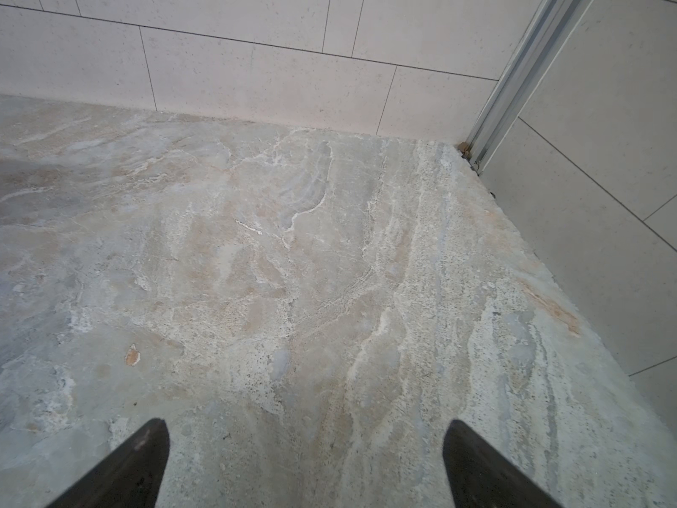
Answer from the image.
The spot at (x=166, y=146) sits 29.7 cm from the camera.
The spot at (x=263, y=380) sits 16.3 cm from the camera.
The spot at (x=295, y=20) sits 34.0 cm from the camera.
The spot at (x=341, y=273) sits 23.2 cm from the camera.
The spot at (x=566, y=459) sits 17.8 cm from the camera.
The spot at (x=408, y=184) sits 34.3 cm from the camera.
